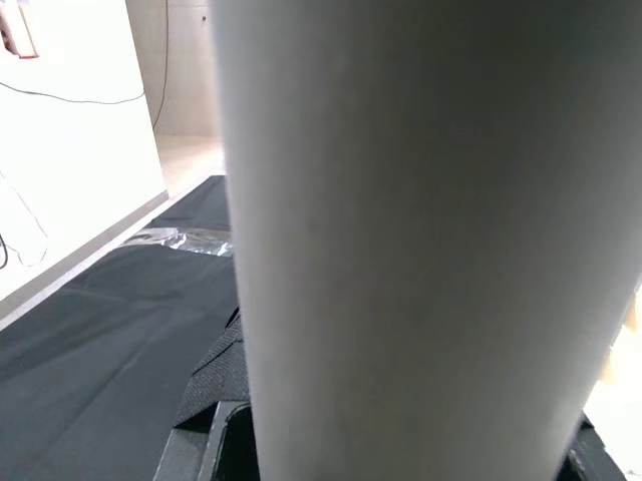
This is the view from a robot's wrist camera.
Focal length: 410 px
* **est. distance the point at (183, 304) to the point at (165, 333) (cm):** 3.8
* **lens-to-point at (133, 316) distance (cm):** 37.1
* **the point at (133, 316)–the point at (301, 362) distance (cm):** 36.3
